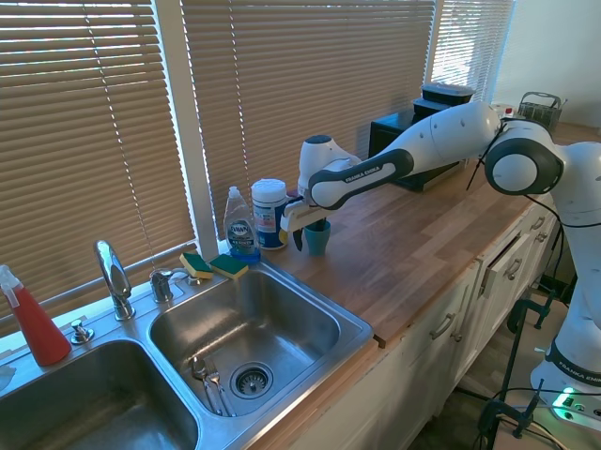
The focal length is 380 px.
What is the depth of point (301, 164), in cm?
97.4
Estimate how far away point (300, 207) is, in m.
1.021
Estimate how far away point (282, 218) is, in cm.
103.4
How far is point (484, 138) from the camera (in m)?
0.714
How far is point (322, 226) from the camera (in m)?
1.142
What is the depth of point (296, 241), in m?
1.115
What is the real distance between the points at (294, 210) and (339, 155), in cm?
19.0
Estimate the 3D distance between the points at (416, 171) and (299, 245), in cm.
43.8
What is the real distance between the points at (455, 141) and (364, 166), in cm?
18.4
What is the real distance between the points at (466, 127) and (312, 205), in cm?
44.8
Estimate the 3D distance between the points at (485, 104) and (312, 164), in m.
0.405
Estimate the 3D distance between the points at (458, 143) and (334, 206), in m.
0.294
